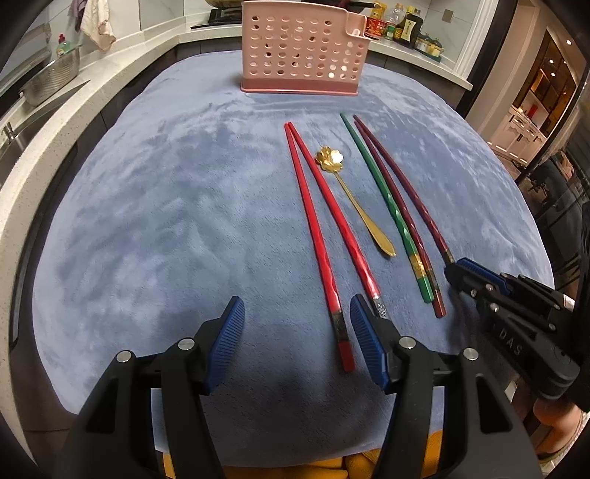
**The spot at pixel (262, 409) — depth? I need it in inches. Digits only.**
4.1

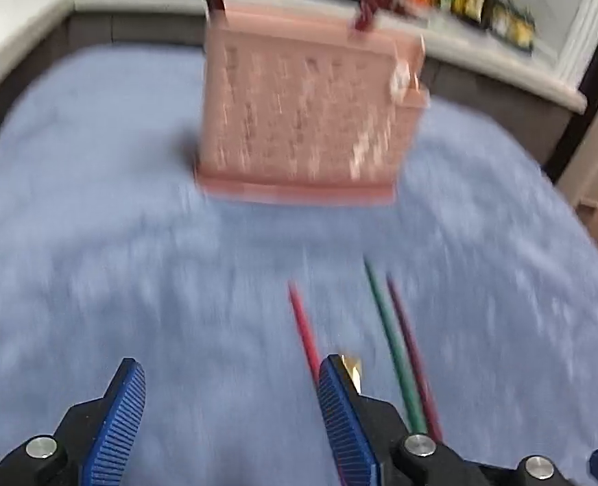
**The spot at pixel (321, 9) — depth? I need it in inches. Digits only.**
29.0

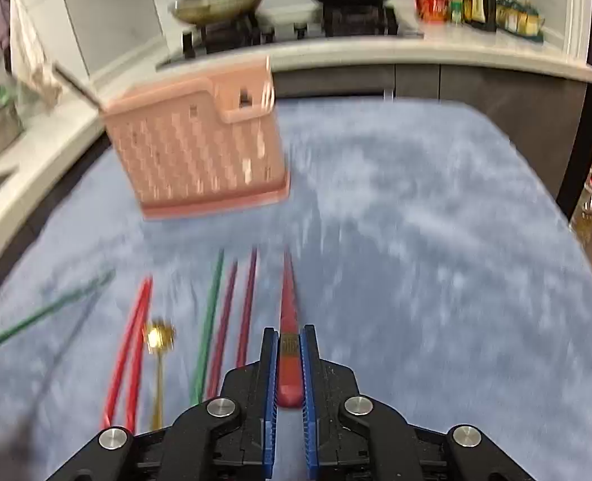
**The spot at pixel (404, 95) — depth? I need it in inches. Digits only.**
32.4

